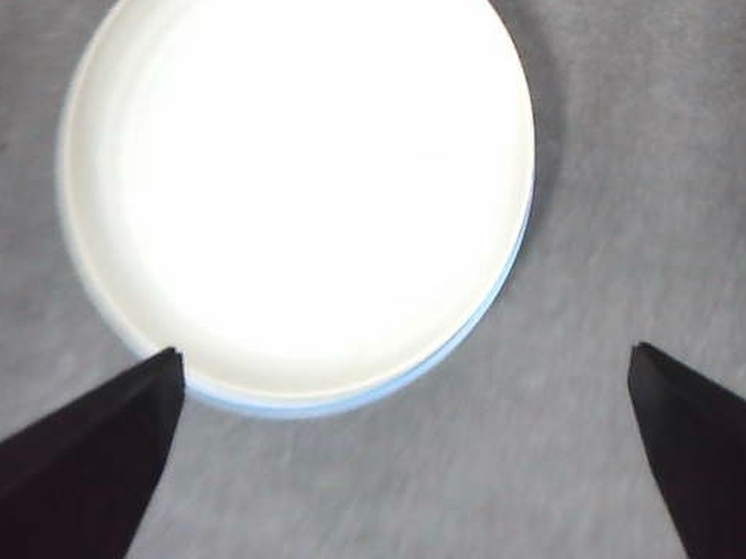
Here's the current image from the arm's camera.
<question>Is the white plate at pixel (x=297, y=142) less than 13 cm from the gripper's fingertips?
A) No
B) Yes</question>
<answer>A</answer>
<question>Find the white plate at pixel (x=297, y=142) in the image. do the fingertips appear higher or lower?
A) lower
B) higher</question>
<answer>A</answer>
